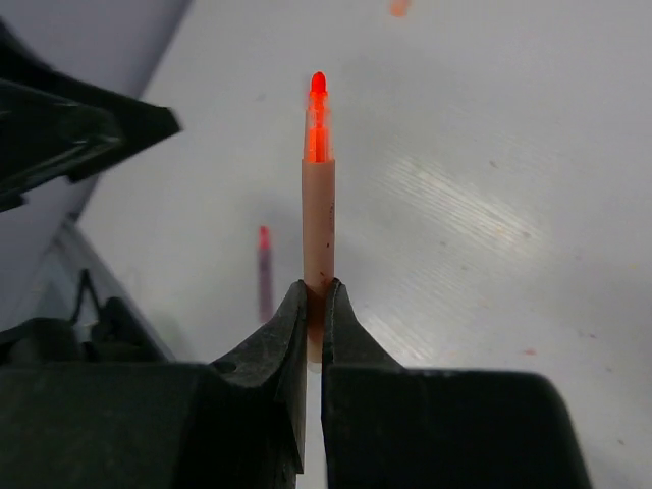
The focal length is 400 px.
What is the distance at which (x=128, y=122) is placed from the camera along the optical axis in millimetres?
224

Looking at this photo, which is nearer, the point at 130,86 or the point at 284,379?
the point at 284,379

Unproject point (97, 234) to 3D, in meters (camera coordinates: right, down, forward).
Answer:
(-0.349, -0.011, 0.585)

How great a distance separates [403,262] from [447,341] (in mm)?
75

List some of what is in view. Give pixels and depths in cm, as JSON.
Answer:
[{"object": "tabletop", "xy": [489, 204], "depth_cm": 31.9}, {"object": "pen", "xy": [318, 214], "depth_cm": 12.9}]

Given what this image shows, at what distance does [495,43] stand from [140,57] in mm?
497

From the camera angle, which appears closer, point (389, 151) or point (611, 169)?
point (611, 169)

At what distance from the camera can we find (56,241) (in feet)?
2.070

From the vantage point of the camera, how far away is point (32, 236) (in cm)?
61.2

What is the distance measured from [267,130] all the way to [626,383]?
394 millimetres

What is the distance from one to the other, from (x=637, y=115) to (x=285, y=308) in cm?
30.1

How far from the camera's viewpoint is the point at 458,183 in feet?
1.097

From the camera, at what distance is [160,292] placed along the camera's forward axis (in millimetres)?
495

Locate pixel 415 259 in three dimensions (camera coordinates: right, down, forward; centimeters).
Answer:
(6.9, 1.4, 34.3)

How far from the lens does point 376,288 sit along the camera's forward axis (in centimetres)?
35.6

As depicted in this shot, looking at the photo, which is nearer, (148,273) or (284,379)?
(284,379)

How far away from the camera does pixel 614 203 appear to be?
0.278 meters

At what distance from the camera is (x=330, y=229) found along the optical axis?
13.3cm
